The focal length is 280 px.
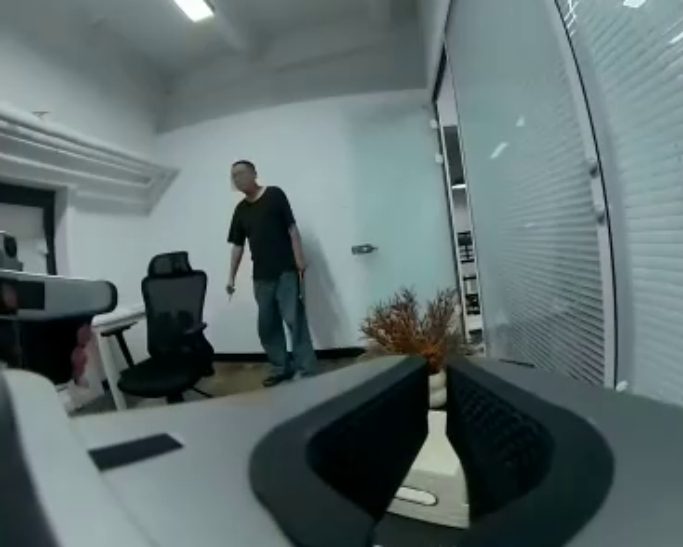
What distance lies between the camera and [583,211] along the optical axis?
43.9 centimetres

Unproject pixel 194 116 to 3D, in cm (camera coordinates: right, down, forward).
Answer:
(-171.3, -161.4, 283.2)

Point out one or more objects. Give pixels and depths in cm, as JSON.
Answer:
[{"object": "box", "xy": [445, 464], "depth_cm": 29.8}]

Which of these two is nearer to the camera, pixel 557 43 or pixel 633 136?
pixel 633 136

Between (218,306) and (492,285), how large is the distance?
2664mm

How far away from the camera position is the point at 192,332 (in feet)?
5.502

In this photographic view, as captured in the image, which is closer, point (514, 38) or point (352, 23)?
point (514, 38)

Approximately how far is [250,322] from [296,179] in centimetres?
146.4

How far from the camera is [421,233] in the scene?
239.0 cm

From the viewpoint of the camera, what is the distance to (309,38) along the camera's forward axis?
2.430 m

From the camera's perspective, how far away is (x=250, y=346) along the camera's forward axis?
2.984 meters

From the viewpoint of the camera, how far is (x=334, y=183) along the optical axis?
8.261 ft

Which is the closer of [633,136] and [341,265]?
[633,136]

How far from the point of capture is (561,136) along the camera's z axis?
461mm

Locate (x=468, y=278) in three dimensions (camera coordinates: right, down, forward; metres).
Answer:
(1.139, 0.070, 2.417)

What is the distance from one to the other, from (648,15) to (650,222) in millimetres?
334

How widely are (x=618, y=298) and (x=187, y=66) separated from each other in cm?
418.7

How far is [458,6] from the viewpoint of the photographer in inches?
36.65
